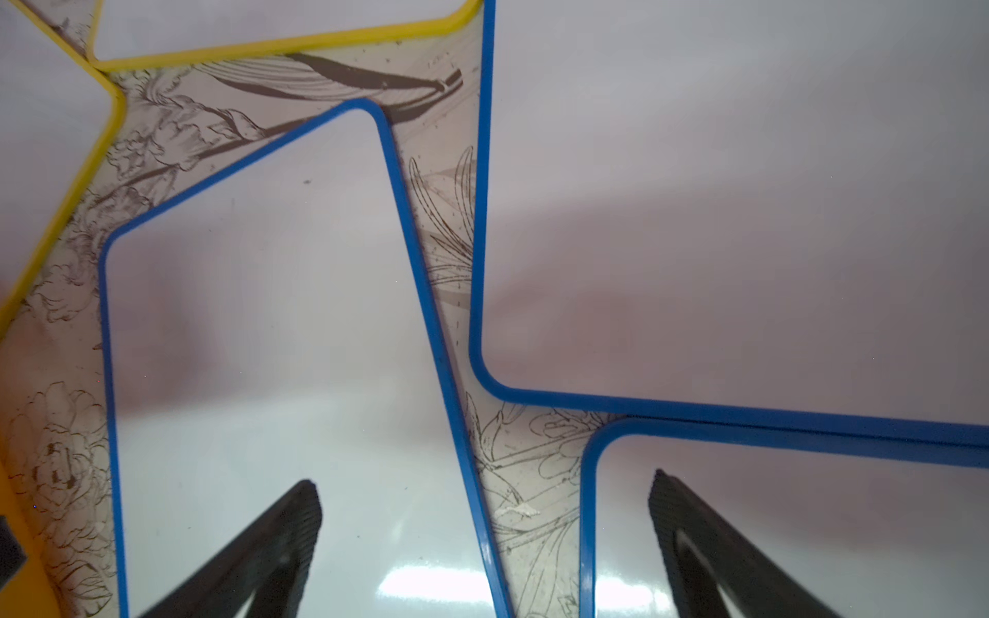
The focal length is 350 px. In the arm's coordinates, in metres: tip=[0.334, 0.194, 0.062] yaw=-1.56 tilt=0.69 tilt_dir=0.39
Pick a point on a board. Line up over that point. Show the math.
Board: pixel (146, 33)
Going straight down, the gripper lands at: (524, 456)
Gap right in the picture: about -0.263 m
Gap up in the picture: about 0.247 m
Picture right, in the arm's axes = (cos(yaw), sin(yaw)) = (cos(-1.56), sin(-1.56)) = (0.011, -1.000)
Picture up, in the arm's axes = (-sin(yaw), cos(yaw)) = (1.000, 0.011)
Move = gap right * picture right + gap up * picture up = -0.263 * (0.011, -1.000) + 0.247 * (1.000, 0.011) = (0.244, 0.266) m
Goal = tip + move = (0.334, 0.194) + (0.244, 0.266) = (0.578, 0.460) m
Distance to move = sqrt(0.244^2 + 0.266^2) = 0.361 m
Lined up to begin with (within 0.02 m)? 0.361 >= 0.02, so no
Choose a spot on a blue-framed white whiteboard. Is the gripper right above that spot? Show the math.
Blue-framed white whiteboard: pixel (863, 513)
Going straight down, the gripper lands at: (524, 456)
Gap right in the picture: about 0.112 m
Gap up in the picture: about -0.010 m
Picture right, in the arm's axes = (cos(yaw), sin(yaw)) = (cos(-1.56), sin(-1.56)) = (0.011, -1.000)
Picture up, in the arm's axes = (-sin(yaw), cos(yaw)) = (1.000, 0.011)
Move = gap right * picture right + gap up * picture up = 0.112 * (0.011, -1.000) + (-0.010) * (1.000, 0.011) = (-0.009, -0.112) m
Goal = tip + move = (0.334, 0.194) + (-0.009, -0.112) = (0.325, 0.082) m
Distance to move = sqrt((-0.009)^2 + (-0.112)^2) = 0.112 m
Lined up (within 0.02 m)? 0.112 >= 0.02, so no
